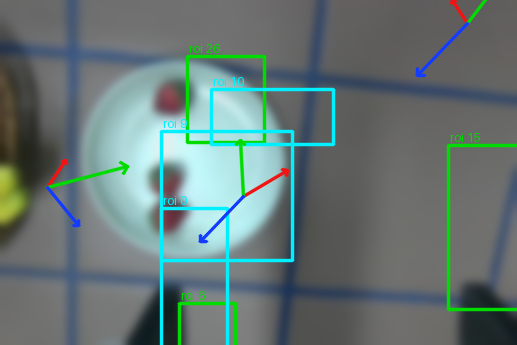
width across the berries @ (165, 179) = 0.034 meters
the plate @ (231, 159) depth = 0.476 meters
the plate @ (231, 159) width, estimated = 0.198 meters
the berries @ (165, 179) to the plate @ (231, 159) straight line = 0.069 meters
